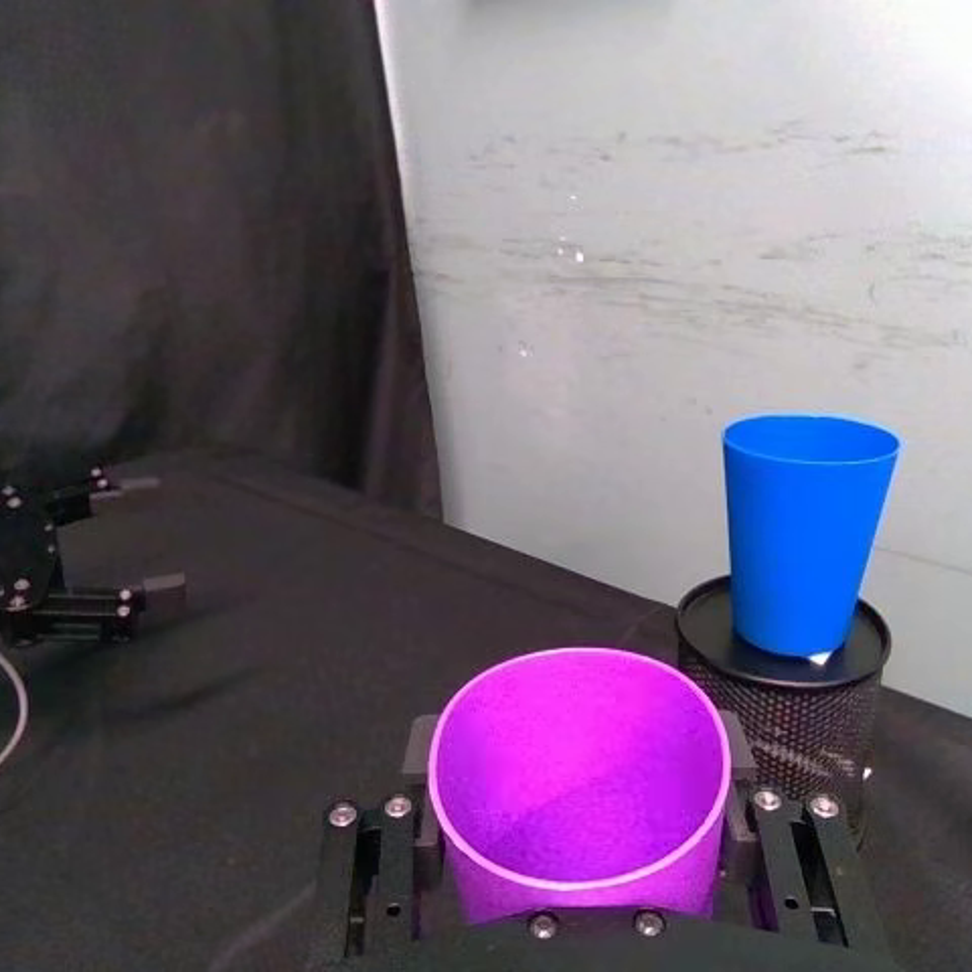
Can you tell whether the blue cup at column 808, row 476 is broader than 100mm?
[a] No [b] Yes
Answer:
[a] No
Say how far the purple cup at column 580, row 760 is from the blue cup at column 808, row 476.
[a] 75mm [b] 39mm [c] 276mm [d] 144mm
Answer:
[d] 144mm
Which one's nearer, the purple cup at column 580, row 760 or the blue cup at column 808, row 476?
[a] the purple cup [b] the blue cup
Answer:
[a] the purple cup
